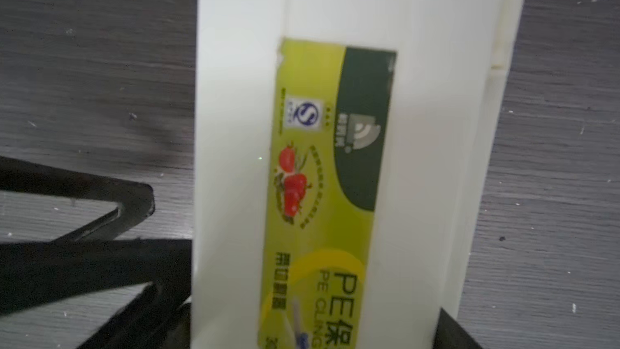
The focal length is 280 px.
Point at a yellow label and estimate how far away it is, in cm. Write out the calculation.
Location: (334, 79)
Endpoints: (266, 220), (371, 233)
Apparent span = √((371 - 266)² + (233 - 220)²) = 106 px
Actual span ≈ 2.7 cm
Distance = focal length × actual span / apparent span = 280 × 2.7 / 106 = 7.1 cm
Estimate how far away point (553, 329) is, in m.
0.175
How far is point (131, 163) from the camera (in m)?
0.166
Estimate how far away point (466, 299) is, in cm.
17.3
